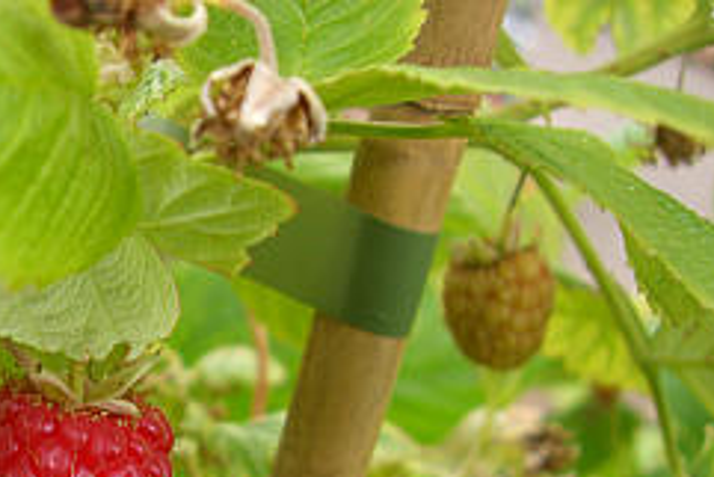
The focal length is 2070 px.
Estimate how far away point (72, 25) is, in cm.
16.7
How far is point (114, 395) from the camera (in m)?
0.21
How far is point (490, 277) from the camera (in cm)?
29.8
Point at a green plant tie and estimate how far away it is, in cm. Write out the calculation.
Position in the image: (336, 256)
Endpoints: (140, 122), (419, 306)
Span in pixels = sqrt((419 - 140)^2 + (306 - 122)^2) = 334 px
True span: about 3.8 cm
Depth = focal length * true span / span in pixels = 2070 * 3.8 / 334 = 23.6 cm
